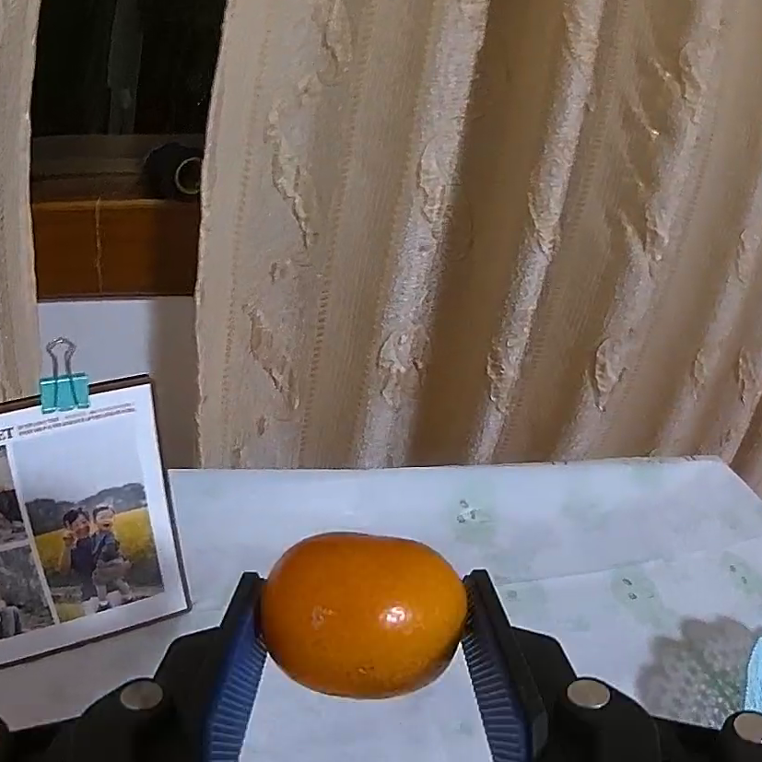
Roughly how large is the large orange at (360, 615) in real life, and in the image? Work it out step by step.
Physical span ≈ 3.8 cm
Edges: (261, 604), (461, 628)
Span in the image = sqrt((461 - 261)^2 + (628 - 604)^2) = 201 px
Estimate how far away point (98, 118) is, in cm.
59.5
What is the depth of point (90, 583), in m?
0.28
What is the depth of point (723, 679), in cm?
32.0
